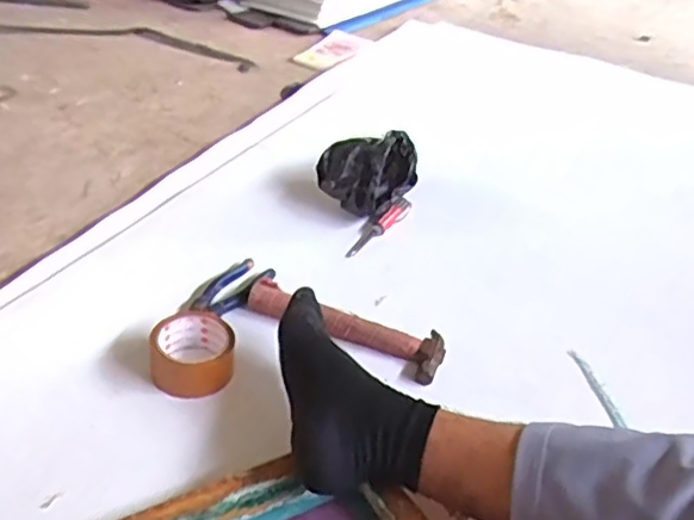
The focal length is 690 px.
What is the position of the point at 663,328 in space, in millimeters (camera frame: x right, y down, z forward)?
(598, 130, 1299)

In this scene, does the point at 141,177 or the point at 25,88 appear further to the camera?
the point at 25,88

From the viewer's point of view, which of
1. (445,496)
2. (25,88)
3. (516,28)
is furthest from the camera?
(516,28)

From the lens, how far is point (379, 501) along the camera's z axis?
65.6cm

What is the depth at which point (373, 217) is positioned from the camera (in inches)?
42.20

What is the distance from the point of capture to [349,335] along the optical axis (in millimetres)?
868

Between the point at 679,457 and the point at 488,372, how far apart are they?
310 millimetres

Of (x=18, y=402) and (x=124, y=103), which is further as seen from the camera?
(x=124, y=103)

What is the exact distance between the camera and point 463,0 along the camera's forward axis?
7.852 feet

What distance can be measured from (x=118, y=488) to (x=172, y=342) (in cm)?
18.0

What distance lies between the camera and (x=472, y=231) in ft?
3.630

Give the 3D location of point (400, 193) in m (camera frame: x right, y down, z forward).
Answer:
(0.086, -0.107, 1.115)

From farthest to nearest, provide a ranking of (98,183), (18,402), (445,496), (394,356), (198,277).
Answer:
(98,183), (198,277), (394,356), (18,402), (445,496)

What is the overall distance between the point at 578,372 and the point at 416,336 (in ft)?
0.682

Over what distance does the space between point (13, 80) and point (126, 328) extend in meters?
0.807

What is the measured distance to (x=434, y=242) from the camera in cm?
106.1

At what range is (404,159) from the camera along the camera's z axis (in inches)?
45.37

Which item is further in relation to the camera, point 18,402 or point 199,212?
point 199,212

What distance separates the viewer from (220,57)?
1.650 meters

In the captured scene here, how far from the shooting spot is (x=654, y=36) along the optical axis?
230.7cm

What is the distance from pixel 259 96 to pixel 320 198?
1.712ft

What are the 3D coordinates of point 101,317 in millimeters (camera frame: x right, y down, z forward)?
(-303, 71, 849)

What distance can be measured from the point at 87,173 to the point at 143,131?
0.185 meters
